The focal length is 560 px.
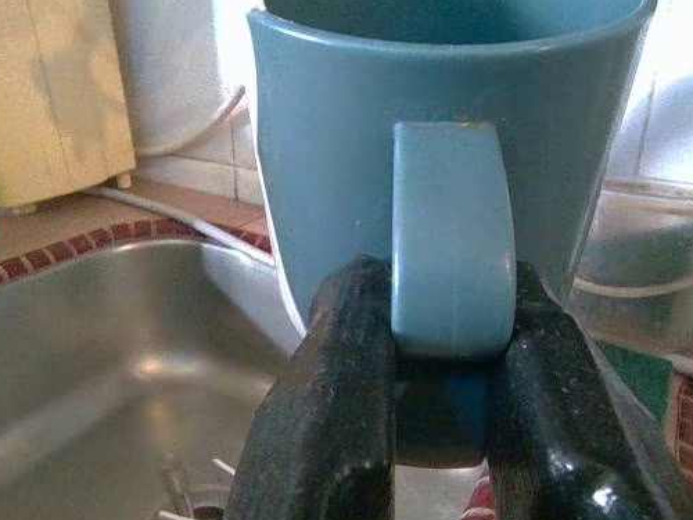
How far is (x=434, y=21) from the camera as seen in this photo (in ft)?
0.521

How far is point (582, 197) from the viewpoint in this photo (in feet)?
0.362

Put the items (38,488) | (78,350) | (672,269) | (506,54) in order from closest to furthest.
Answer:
(506,54), (672,269), (38,488), (78,350)

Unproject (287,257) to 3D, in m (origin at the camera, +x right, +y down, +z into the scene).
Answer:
(-0.013, -0.001, 0.125)

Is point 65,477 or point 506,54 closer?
point 506,54

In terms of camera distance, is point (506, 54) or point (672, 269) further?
point (672, 269)

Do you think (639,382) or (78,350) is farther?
(78,350)

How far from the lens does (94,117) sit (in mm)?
565

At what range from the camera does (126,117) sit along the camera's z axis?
60.2 cm

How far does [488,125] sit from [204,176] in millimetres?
563

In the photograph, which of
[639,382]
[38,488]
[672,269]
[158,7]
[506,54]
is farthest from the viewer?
[158,7]

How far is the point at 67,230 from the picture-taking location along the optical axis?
0.520m

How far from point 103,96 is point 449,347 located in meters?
0.587

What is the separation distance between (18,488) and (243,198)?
319 millimetres

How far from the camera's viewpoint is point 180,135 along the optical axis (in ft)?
2.006

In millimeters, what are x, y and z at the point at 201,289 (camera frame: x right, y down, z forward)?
(-136, 27, 537)

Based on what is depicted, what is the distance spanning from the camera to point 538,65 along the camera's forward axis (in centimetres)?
8.1

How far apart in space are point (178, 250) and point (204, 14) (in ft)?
0.749

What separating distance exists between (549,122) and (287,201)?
52 mm

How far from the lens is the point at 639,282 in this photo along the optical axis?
0.301 m

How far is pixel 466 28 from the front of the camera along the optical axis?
15.8 cm

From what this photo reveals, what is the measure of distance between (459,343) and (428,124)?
3.5 centimetres

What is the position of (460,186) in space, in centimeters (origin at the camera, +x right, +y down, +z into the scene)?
(1.6, -1.0, 7.7)
